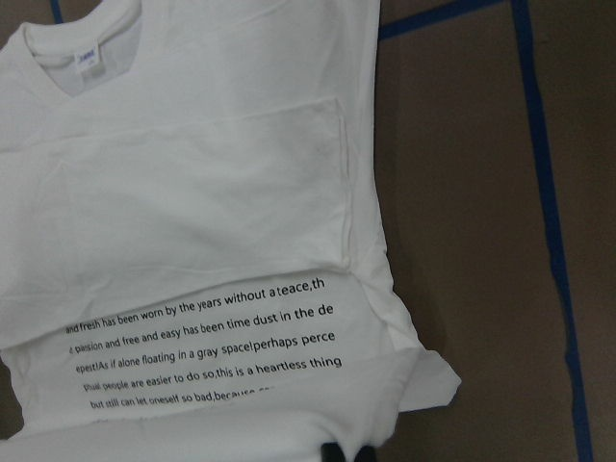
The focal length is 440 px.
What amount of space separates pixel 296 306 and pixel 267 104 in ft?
0.564

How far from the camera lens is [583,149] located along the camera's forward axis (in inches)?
11.67

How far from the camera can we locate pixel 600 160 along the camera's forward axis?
29.4 centimetres

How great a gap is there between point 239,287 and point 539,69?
0.288m

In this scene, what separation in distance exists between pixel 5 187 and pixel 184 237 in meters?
0.229

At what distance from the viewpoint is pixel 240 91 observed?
371 millimetres

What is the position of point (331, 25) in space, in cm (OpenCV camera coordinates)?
(1.7, -15.4, 33.7)

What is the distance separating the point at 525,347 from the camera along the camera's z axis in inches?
13.00

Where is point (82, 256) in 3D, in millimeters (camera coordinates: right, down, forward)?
(-234, 28, 459)

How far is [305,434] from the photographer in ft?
0.570

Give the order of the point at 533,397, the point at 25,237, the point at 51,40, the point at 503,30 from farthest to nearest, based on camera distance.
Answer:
1. the point at 25,237
2. the point at 51,40
3. the point at 533,397
4. the point at 503,30

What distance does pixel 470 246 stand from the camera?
33.1 centimetres

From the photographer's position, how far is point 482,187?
32.1cm

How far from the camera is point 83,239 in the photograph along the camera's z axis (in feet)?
1.491

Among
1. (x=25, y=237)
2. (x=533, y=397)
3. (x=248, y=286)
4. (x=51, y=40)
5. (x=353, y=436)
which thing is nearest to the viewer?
(x=353, y=436)

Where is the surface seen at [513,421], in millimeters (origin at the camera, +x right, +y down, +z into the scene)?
(157, 148, 342)

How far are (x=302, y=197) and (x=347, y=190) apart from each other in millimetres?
39

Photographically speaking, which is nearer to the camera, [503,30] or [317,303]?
[503,30]

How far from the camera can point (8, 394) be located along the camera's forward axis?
0.539 m

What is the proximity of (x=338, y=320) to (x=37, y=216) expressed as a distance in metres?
0.339

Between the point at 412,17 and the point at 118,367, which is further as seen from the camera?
the point at 118,367

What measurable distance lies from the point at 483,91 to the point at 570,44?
0.059m
